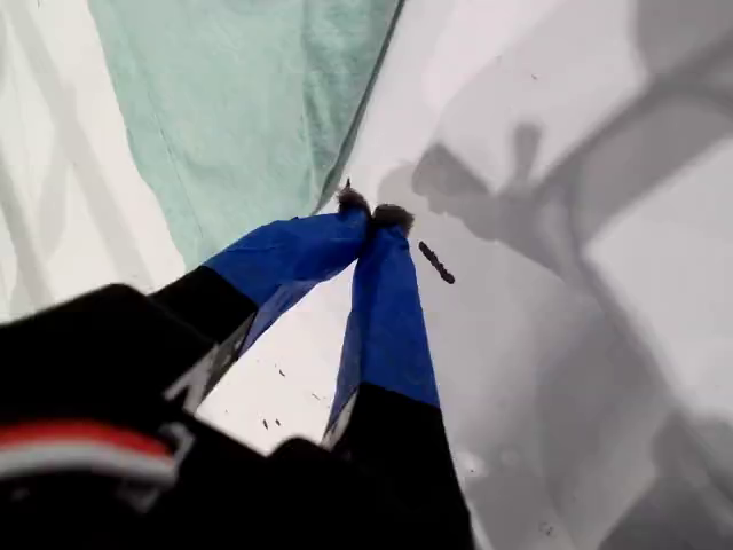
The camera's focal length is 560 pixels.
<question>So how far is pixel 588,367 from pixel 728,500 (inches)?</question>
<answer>2.0 in.</answer>
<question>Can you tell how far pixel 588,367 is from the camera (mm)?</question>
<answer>176 mm.</answer>
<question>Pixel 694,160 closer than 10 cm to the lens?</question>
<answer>No.</answer>
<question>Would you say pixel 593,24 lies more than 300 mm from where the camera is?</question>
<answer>No.</answer>
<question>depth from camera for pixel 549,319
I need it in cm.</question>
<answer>18.2 cm.</answer>
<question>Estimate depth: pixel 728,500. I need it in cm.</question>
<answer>15.6 cm.</answer>
